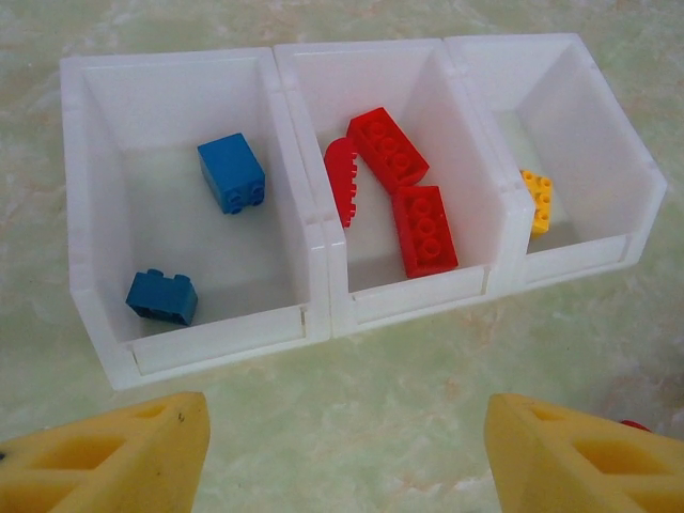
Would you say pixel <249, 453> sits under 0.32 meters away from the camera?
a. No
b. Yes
b.
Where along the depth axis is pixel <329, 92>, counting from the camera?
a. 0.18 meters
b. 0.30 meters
b.
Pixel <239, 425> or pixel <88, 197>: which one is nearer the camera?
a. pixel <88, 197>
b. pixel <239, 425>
a.
